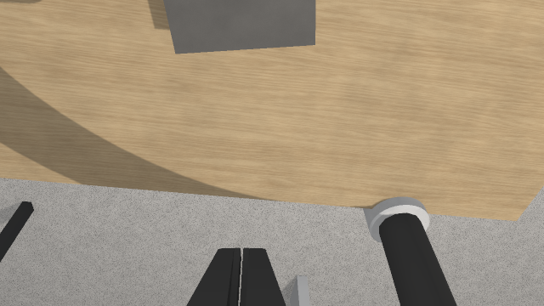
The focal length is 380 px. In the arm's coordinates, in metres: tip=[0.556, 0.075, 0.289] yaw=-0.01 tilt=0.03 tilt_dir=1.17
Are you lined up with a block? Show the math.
Block: at (240, 24)
Spot straight below the gripper: (254, 17)
Gap right in the image: about -0.013 m
Gap up in the image: about -0.006 m
Image right, in the arm's axes = (cos(yaw), sin(yaw)) = (cos(-0.01), sin(-0.01)) = (1.000, -0.010)
Image up, in the arm's axes = (-sin(yaw), cos(yaw)) = (0.010, 1.000)
Move = gap right * image right + gap up * image up = -0.013 * (1.000, -0.010) + (-0.006) * (0.010, 1.000) = (-0.013, -0.006) m
Goal = tip + move = (0.556, 0.075) + (-0.013, -0.006) = (0.543, 0.069) m
Length of the move = sqrt((-0.013)^2 + (-0.006)^2) = 0.014 m
Lined up (within 0.02 m)? 0.014 < 0.02, so yes
